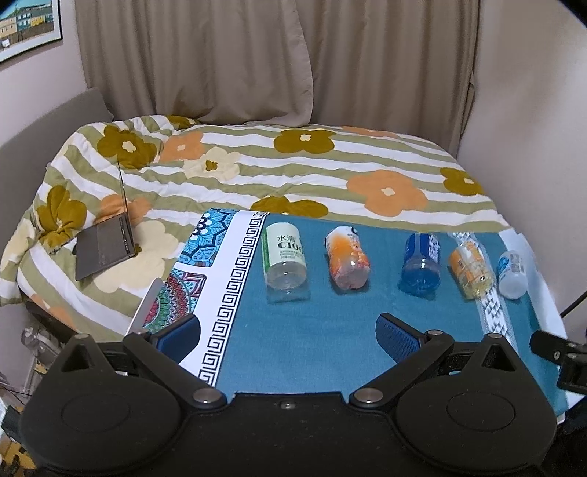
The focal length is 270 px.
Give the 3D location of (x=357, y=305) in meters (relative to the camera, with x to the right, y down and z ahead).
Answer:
(0.101, 0.076, 0.388)

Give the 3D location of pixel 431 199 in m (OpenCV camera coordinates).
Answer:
(0.512, -0.195, 0.872)

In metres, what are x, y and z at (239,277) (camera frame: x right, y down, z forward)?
(-0.077, 0.037, 0.426)

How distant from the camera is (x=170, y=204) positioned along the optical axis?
2.880 ft

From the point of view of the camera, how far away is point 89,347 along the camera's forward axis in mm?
73

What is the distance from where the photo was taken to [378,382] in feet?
0.216

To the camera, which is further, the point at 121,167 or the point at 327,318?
the point at 121,167

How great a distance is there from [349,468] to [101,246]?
0.914 m

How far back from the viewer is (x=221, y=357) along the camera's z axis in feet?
1.098

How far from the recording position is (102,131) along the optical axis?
3.084ft

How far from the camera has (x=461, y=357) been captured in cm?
8.4

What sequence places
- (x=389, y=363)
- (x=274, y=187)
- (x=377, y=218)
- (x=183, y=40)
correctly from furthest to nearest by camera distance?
(x=183, y=40)
(x=274, y=187)
(x=377, y=218)
(x=389, y=363)

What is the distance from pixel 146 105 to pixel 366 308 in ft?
5.258

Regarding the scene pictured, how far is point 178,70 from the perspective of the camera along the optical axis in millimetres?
1155

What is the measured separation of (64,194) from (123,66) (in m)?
0.884

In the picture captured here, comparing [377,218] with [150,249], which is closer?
[150,249]

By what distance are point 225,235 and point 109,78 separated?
1.496 metres

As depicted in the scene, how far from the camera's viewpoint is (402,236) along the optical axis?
483 mm

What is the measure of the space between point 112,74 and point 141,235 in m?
1.178

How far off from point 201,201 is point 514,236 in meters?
0.914

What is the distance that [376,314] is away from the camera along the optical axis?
0.378 meters

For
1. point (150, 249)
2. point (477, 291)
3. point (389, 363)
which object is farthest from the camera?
point (150, 249)

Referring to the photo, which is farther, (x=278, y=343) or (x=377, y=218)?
(x=377, y=218)
